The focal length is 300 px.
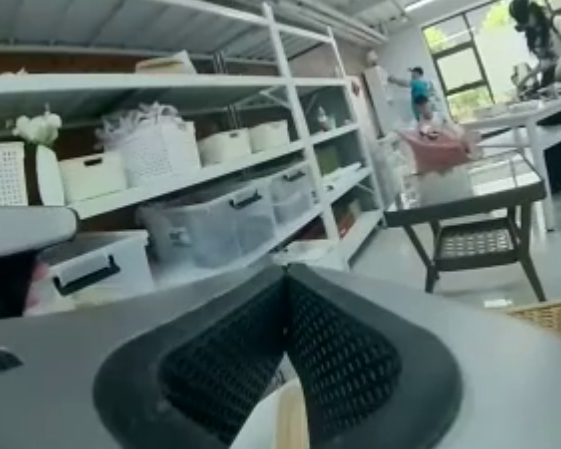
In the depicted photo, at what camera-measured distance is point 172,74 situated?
1.106 metres

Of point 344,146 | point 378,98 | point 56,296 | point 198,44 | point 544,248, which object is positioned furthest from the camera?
point 378,98

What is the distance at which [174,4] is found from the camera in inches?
43.53

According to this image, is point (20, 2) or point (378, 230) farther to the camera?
point (378, 230)

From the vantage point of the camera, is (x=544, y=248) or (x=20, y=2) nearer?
(x=20, y=2)

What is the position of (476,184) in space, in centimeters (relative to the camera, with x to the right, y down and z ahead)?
(78.2, -11.6, 109.6)

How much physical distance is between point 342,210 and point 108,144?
1.881 meters

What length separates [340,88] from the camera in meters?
2.561

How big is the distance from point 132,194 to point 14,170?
1.246 feet

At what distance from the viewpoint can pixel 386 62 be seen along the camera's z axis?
448.9 cm

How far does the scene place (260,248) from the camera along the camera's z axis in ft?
4.664

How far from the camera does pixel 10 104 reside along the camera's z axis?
2.530 feet

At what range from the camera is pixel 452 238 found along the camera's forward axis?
4.777 ft

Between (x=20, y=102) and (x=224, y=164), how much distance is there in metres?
0.836

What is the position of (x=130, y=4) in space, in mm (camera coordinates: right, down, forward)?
(-702, -930, 1030)

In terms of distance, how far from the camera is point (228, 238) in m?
1.270

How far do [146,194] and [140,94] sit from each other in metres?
0.459

